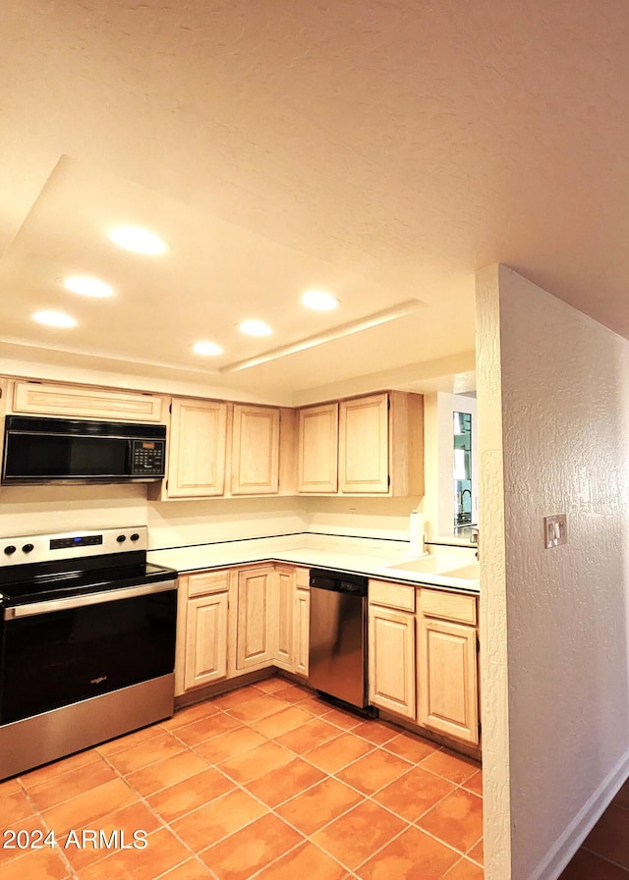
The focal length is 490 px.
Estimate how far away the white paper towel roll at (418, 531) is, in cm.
336.3
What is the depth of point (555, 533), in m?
1.830
